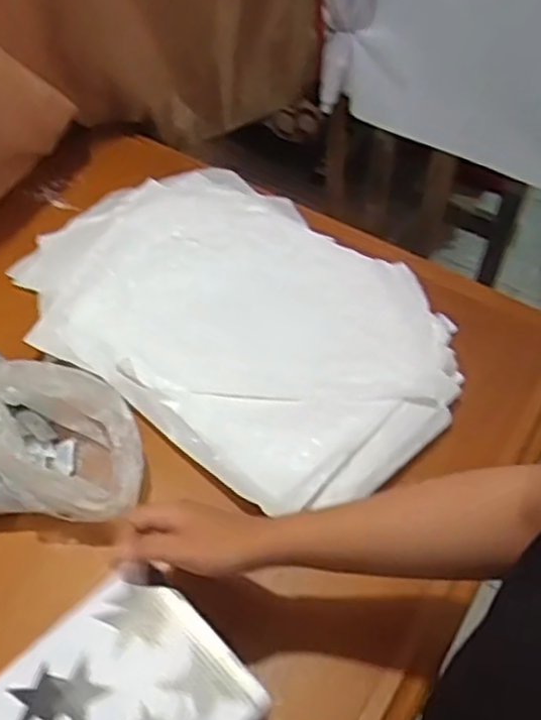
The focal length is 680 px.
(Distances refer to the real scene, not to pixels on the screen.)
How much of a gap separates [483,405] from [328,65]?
640 millimetres

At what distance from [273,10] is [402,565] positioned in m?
0.985

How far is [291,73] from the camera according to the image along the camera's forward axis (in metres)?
1.302

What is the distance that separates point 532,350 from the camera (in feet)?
2.589

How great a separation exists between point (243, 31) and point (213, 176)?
34.1cm

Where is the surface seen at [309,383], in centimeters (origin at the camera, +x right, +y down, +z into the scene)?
(4.2, 2.5, 73.3)

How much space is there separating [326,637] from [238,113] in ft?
3.089

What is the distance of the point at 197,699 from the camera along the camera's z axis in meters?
0.474

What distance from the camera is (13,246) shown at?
0.885 metres

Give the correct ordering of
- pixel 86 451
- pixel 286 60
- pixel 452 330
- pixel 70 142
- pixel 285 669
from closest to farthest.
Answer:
1. pixel 285 669
2. pixel 86 451
3. pixel 452 330
4. pixel 70 142
5. pixel 286 60

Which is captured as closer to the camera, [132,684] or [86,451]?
[132,684]

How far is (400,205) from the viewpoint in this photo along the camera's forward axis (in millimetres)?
1847

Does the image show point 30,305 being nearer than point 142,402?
No

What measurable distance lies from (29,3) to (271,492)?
682 mm

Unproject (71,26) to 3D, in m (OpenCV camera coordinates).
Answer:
(-0.268, -0.449, 0.903)

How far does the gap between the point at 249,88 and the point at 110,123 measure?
0.325 m

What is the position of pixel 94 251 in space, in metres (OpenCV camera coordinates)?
(-0.224, -0.138, 0.863)

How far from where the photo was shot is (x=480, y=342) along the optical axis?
79.4 centimetres

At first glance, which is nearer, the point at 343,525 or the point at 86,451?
the point at 343,525

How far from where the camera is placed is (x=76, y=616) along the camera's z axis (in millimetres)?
511

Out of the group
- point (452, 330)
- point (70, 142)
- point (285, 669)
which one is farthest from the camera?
point (70, 142)

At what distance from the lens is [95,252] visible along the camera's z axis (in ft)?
2.819

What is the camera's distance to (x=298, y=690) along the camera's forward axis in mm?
572
